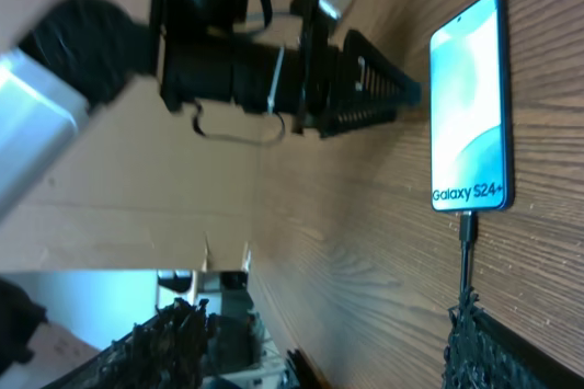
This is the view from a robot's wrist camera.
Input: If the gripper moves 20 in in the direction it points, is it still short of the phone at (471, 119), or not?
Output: no
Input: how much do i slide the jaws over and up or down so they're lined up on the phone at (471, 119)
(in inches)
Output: 4.1 in right; 0.3 in up
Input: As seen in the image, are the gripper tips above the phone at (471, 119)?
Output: no
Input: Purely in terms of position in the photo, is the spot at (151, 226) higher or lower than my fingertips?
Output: higher
